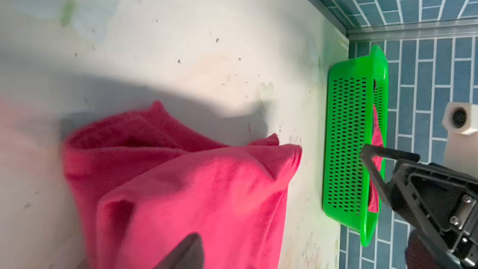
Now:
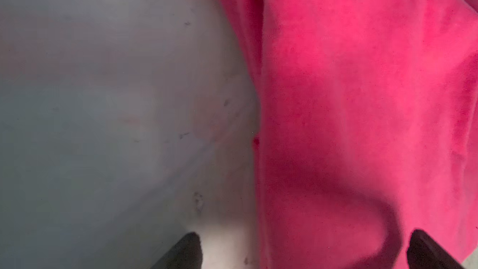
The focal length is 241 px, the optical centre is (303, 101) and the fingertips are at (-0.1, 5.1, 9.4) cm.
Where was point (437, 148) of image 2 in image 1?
out of view
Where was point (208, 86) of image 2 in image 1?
[34, 258]
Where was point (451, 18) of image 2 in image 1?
[255, 186]
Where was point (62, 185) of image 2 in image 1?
out of view
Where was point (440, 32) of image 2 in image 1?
[247, 195]
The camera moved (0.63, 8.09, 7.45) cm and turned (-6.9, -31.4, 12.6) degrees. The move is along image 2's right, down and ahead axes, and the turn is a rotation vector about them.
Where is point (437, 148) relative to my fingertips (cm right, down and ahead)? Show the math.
In image 1: out of view, so can't triangulate
Depth by eye ≈ 14.5 cm
Right of the camera ≈ 8.1 cm
Down from the camera ≈ 2.6 cm
Offset = (right, down, depth) - fingertips = (8.1, 2.6, 14.5) - (-0.1, 5.1, 9.4) = (8.2, -2.5, 5.1) cm
Would the fingertips close on that exact spot? no
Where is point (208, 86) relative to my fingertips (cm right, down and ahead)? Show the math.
In image 1: (34, 258)
Lens distortion: small, but non-square pixels can throw off triangulation
Depth by eye ≈ 10.6 cm
Right of the camera = (x - centre x) × depth / focal length = (208 - 303) × 10.6 / 241 = -4.2 cm
Down from the camera = (y - centre y) × depth / focal length = (86 - 101) × 10.6 / 241 = -0.7 cm
Offset = (right, down, depth) - fingertips = (-4.2, -0.7, 10.6) - (-0.1, 5.1, 9.4) = (-4.1, -5.8, 1.2) cm
Would the fingertips close on that exact spot? no
